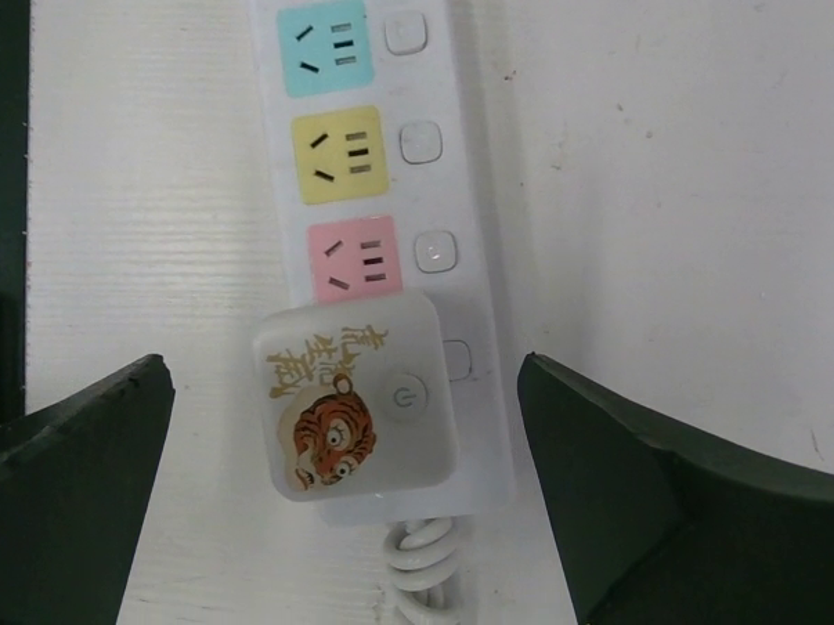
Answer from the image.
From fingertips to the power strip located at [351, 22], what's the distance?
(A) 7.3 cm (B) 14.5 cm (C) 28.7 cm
(B) 14.5 cm
